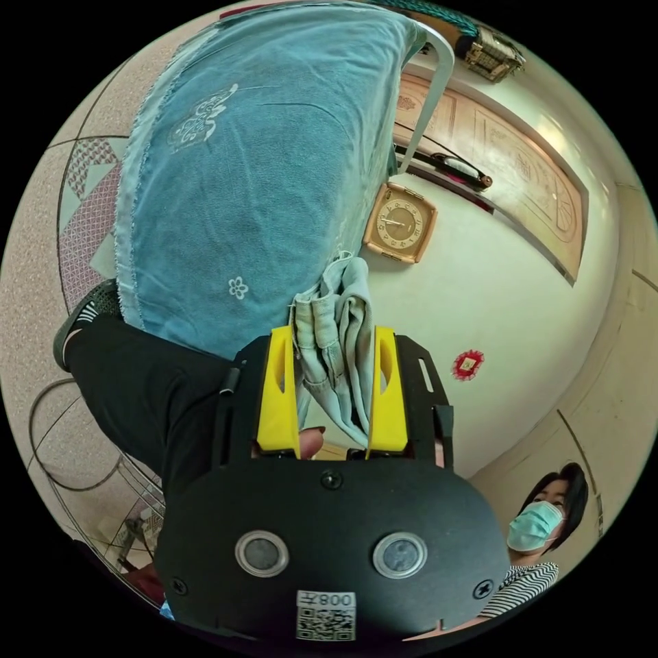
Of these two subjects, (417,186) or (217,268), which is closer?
(217,268)

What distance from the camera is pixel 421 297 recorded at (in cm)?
143.2

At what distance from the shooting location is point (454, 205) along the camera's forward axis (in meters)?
1.091

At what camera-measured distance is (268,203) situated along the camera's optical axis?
17.2cm

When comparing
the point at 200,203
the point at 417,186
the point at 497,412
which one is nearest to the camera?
the point at 200,203

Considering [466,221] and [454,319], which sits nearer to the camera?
[466,221]

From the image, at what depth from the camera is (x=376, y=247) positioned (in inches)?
46.53

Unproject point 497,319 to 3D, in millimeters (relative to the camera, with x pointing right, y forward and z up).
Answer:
(1528, 1394, 163)

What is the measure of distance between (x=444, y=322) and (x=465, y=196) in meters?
1.069

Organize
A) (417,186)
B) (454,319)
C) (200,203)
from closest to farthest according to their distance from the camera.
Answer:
(200,203)
(417,186)
(454,319)

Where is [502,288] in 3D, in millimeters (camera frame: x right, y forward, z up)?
(1510, 1276, 428)

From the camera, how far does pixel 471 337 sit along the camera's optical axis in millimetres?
1507

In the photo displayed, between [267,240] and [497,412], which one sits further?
[497,412]

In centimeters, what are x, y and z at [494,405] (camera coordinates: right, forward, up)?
(202.3, 180.1, -85.6)

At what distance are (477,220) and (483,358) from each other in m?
1.279

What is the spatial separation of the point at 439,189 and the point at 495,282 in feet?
2.942

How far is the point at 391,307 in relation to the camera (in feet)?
4.920

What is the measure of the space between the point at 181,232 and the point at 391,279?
1411 millimetres

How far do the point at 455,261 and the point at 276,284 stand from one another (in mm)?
1564

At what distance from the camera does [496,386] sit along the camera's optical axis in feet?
5.528

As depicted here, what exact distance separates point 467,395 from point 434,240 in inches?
65.06

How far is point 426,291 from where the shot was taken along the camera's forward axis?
140.7 centimetres

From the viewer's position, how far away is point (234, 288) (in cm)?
22.5
